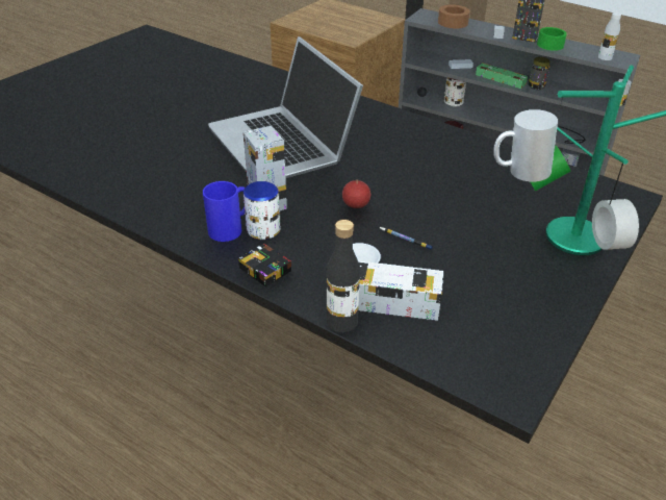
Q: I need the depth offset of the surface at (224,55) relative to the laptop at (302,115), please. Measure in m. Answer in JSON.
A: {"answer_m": 0.39}
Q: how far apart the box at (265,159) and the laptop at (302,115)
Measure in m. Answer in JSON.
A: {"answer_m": 0.42}
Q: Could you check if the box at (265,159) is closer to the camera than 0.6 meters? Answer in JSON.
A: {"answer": false}
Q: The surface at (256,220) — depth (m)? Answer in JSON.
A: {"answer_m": 1.47}
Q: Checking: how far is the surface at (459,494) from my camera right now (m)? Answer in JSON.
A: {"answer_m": 1.96}
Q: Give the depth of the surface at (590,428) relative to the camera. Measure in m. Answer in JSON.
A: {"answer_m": 2.14}
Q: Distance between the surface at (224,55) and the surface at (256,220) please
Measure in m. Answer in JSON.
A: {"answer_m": 1.00}
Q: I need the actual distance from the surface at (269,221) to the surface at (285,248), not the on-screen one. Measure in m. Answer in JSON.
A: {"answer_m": 0.07}
